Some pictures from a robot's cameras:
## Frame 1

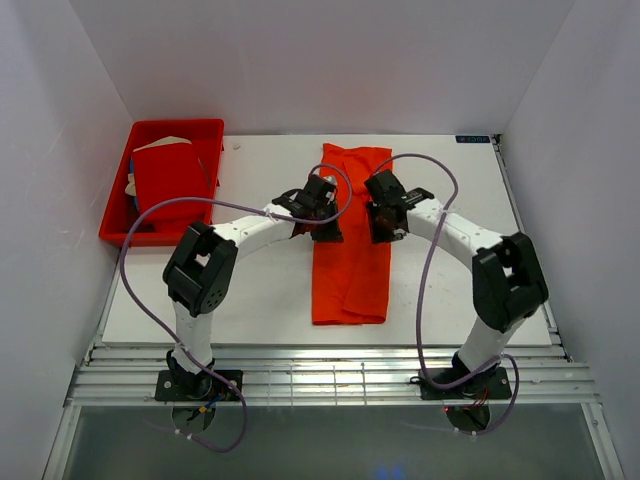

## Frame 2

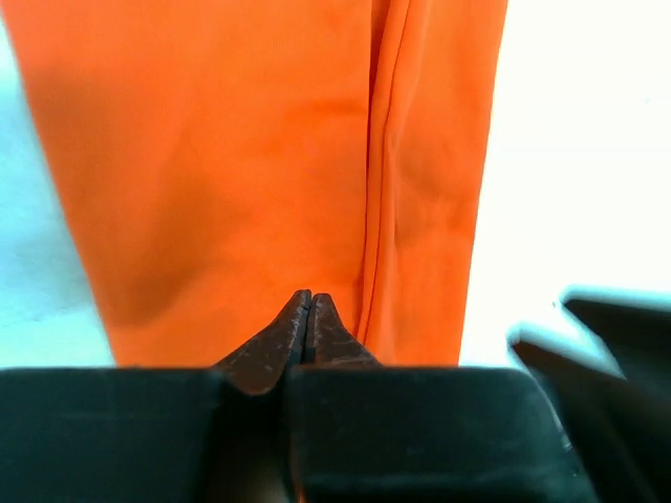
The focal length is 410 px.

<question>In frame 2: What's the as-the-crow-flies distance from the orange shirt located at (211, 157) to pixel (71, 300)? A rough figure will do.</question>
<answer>8 centimetres</answer>
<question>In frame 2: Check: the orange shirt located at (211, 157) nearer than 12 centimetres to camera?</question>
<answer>no</answer>
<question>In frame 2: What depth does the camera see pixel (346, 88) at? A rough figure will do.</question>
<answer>19 centimetres</answer>
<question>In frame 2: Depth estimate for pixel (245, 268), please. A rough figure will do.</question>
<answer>20 centimetres</answer>
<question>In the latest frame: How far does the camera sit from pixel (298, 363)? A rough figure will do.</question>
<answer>9 centimetres</answer>
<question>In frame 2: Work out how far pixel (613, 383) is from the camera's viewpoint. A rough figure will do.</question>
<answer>12 centimetres</answer>
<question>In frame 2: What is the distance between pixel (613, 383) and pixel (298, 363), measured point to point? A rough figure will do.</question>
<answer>10 centimetres</answer>
